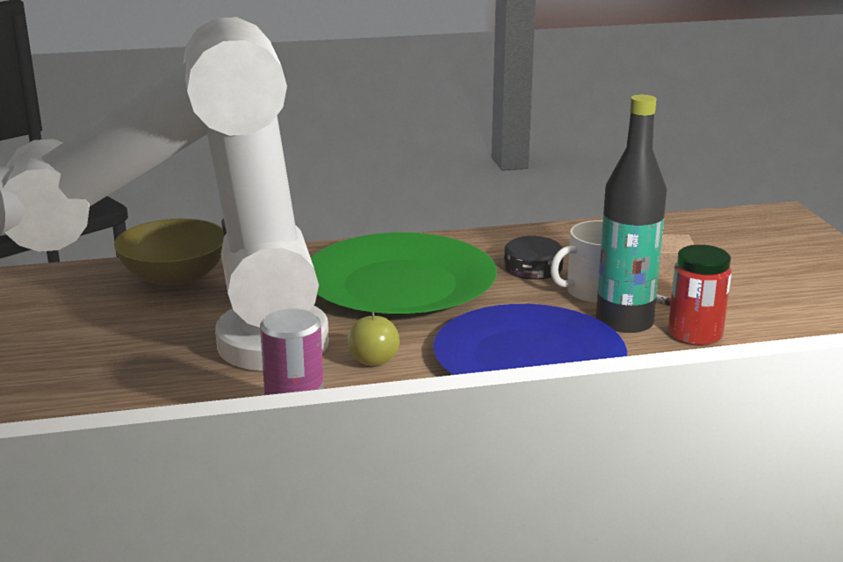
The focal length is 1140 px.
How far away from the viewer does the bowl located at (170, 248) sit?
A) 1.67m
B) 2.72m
A
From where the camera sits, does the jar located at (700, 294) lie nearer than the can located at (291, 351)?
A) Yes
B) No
B
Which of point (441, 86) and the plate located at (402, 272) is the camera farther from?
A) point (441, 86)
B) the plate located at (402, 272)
A
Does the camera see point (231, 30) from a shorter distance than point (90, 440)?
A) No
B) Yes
A
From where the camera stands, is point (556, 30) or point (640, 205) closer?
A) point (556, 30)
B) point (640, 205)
B
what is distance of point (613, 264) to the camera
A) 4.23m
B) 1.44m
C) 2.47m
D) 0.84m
B
